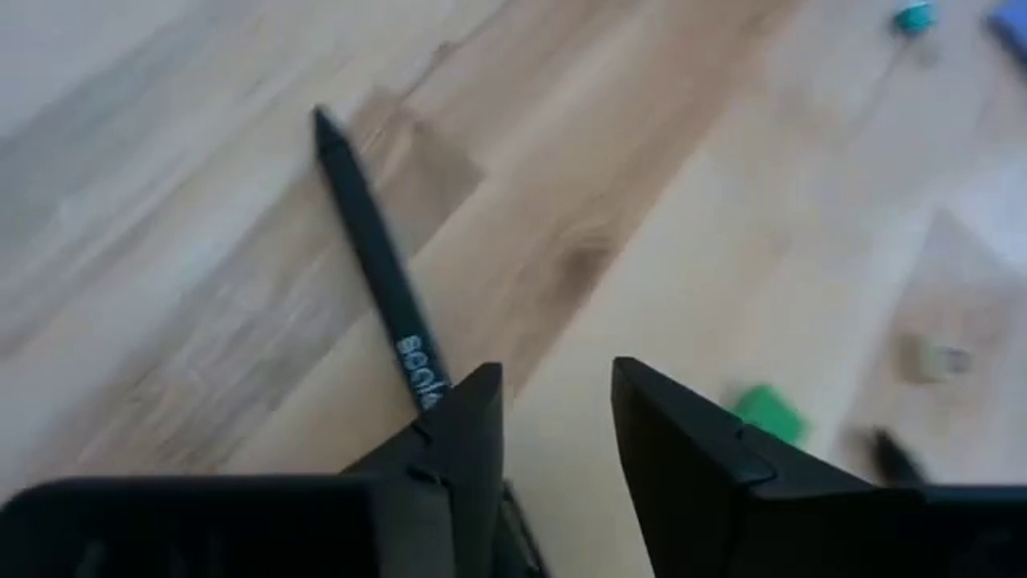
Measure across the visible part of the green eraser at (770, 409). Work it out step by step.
Real span: about 2.0 cm
Edge pixels: (741, 396), (804, 426)
Apparent span = sqrt((804 - 741)^2 + (426 - 396)^2) = 70 px
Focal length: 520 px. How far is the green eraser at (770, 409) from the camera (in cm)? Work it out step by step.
Depth = focal length * real span / apparent span = 520 * 2.0 / 70 = 14.9 cm
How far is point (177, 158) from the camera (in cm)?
12.5
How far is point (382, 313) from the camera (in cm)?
12.9
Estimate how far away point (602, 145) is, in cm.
16.0
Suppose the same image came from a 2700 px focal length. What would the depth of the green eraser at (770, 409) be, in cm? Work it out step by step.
Depth = focal length * real span / apparent span = 2700 * 2.0 / 70 = 77.1 cm
